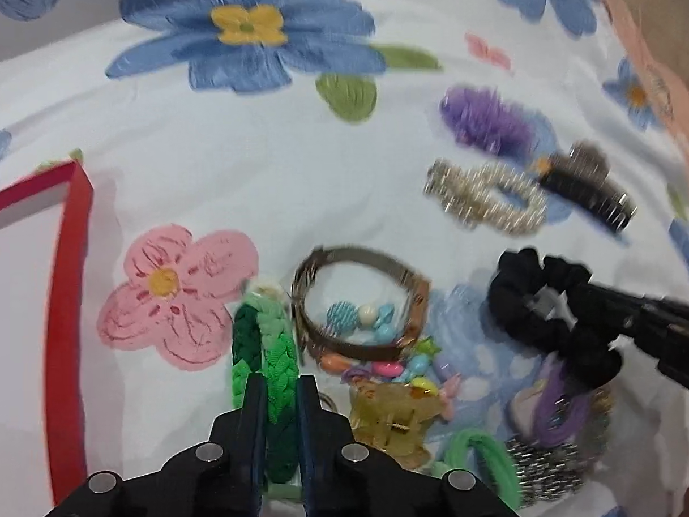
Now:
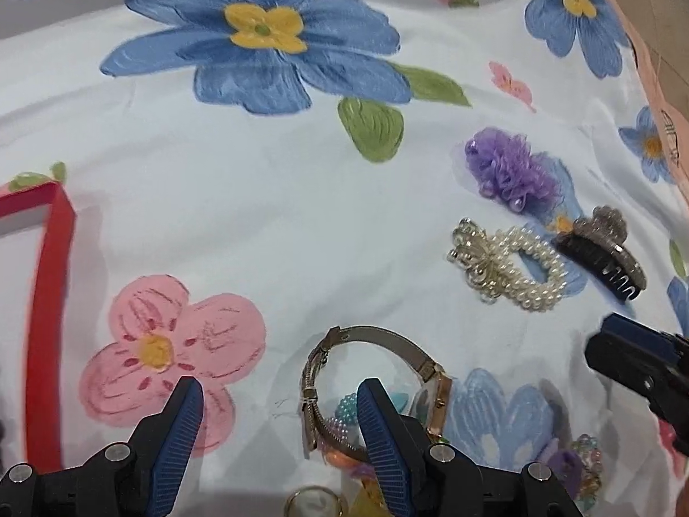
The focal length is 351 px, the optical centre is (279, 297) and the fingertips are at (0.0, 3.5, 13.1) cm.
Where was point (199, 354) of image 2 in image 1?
[200, 279]
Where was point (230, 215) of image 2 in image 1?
[224, 172]
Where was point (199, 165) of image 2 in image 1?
[196, 138]
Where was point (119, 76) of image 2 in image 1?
[123, 77]
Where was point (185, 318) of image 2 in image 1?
[188, 253]
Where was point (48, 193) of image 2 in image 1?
[68, 172]
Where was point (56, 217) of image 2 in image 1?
[75, 192]
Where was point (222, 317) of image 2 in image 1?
[220, 247]
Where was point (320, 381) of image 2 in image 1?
[310, 296]
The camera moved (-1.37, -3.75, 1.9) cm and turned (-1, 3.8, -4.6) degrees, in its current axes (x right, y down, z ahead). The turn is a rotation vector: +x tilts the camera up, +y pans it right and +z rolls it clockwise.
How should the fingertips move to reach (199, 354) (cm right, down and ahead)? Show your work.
Same point in image 1: (200, 279)
Lens distortion: small
With the camera's turn undone = (200, 279) rotated by (1, -3.8, 4.6) degrees = (177, 265)
Shift in y = 265 - 354 = -89 px
Pixels from centre = 265 - 297 = -32 px
Depth = (focal length * move down - pixels from centre * move ahead) / shift = (351 * (-3.75) - (-32) * 1.9) / (-89) = (-1316.25 - (-60.8)) / (-89) = -1255.45 / (-89) = 14.1 cm
Right of the camera ≈ -3.4 cm
Down from the camera ≈ 2.4 cm
Offset = (right, down, depth) - fingertips = (-3.4, 2.4, 14.1) - (0.0, 3.5, 13.1) = (-3.4, -1.1, 1.0) cm
Between the fingers? maybe
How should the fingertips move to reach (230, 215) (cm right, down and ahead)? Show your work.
Same point in image 1: (224, 172)
Lens distortion: too large to triangulate
Estimated depth ≈ 17.0 cm
Right of the camera ≈ -2.5 cm
Down from the camera ≈ -4.1 cm
Offset = (right, down, depth) - fingertips = (-2.5, -4.1, 17.0) - (0.0, 3.5, 13.1) = (-2.5, -7.6, 3.9) cm
Between the fingers? no
